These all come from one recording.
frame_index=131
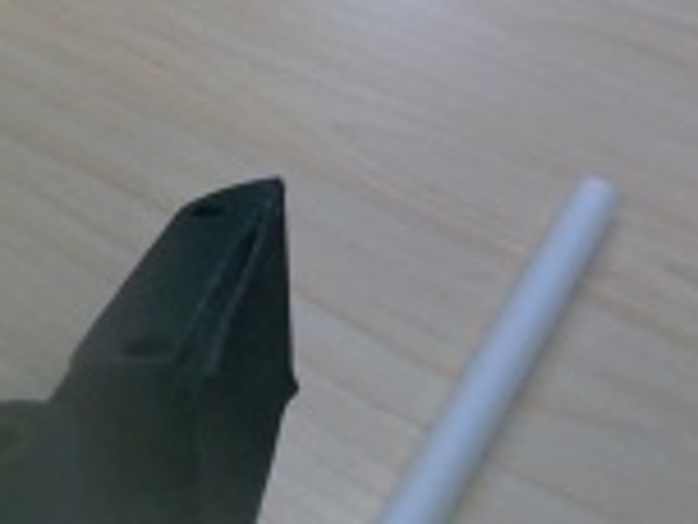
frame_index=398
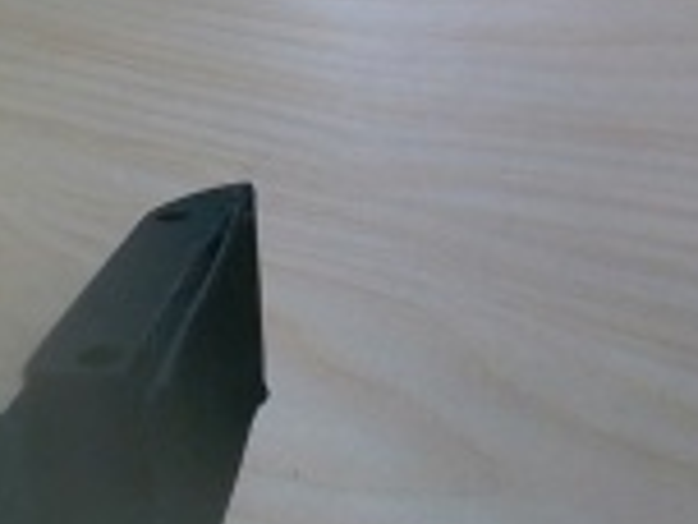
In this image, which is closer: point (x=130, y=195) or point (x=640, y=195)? point (x=640, y=195)
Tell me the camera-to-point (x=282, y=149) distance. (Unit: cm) 22.2 cm
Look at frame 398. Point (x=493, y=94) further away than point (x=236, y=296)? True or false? true
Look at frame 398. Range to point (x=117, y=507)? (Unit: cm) 7.4 cm
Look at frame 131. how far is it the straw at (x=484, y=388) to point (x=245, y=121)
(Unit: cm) 11.1 cm
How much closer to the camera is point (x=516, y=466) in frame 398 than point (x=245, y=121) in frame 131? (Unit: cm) 13.0 cm
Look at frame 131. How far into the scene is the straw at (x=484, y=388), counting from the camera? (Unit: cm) 22.4 cm
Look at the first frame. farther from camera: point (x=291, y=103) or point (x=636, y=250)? point (x=291, y=103)
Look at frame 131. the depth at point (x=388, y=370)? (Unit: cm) 23.6 cm
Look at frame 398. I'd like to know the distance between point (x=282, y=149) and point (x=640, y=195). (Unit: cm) 7.9 cm
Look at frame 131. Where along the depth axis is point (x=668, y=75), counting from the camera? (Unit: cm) 29.2 cm
